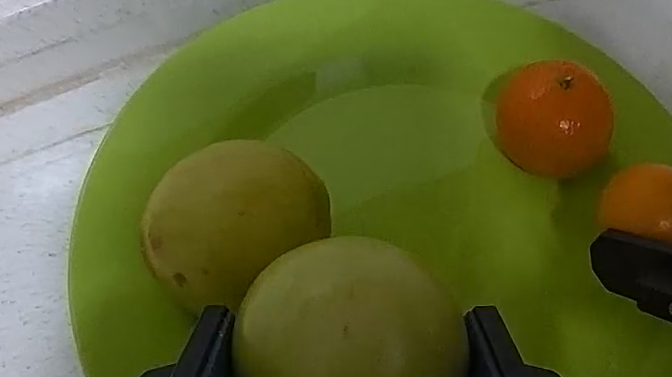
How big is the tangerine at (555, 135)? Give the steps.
Actual size ≈ 4.1 cm
Edges: (536, 60), (566, 179)
Apparent size = √((566 − 536)² + (179 − 60)²) = 123 px
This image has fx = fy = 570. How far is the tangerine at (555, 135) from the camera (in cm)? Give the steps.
Distance from the camera = focal length × actual size ÷ apparent size = 570 × 4.1 ÷ 123 = 19.0 cm
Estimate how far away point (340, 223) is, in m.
0.18
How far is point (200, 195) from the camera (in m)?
0.14
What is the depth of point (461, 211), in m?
0.19
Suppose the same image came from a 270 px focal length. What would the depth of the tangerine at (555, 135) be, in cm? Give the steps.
Distance from the camera = focal length × actual size ÷ apparent size = 270 × 4.1 ÷ 123 = 9.0 cm
